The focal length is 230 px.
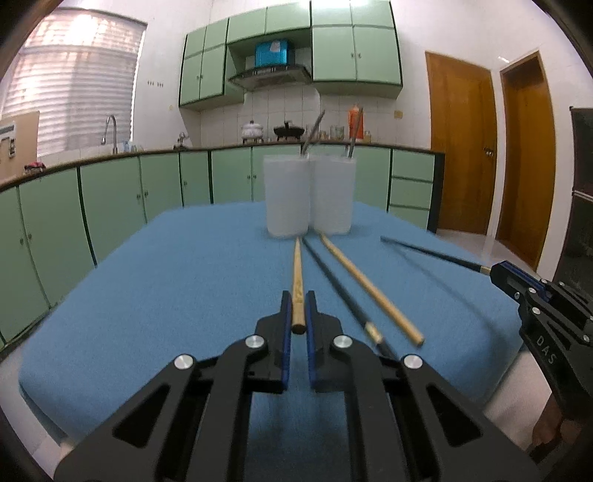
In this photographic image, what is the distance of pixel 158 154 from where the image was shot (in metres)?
1.408

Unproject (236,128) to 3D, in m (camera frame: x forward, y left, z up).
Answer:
(2.448, 0.750, 1.397)

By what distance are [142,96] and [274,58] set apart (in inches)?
55.26

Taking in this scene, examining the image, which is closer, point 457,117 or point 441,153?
point 441,153

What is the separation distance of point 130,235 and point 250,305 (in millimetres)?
1554

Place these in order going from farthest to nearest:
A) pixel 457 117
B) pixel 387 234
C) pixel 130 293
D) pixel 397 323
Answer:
pixel 457 117 > pixel 387 234 > pixel 130 293 > pixel 397 323

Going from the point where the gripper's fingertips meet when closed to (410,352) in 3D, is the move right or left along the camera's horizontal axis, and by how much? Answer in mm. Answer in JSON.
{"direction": "right", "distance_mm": 79}

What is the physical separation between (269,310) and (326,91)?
237.4 centimetres

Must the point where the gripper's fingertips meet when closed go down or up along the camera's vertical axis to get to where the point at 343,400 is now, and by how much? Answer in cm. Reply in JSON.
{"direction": "down", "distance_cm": 5.3}

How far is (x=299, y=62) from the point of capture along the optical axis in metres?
1.992

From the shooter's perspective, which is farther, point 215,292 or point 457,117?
point 457,117

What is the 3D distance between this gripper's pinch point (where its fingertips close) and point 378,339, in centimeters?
6.6

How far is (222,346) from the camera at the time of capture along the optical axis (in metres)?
0.143

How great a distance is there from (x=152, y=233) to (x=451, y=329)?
477 millimetres

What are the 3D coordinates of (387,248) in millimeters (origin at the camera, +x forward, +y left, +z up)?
(316, -129, -6)

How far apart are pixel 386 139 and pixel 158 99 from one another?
8.197ft

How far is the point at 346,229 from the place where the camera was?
0.391 meters

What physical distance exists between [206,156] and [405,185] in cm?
187.3

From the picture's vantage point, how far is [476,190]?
1.983m

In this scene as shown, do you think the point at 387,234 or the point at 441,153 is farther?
the point at 441,153

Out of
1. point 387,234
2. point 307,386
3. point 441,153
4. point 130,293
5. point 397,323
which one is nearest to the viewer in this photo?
point 307,386

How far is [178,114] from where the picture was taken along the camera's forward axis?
2091 mm

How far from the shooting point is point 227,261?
273mm

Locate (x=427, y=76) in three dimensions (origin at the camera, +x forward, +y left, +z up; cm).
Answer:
(167.5, -139.9, 182.1)

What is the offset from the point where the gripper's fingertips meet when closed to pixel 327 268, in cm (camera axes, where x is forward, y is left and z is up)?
(11.9, -3.2, 0.8)

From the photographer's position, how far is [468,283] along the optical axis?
8.30 inches

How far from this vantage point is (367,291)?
0.207 m
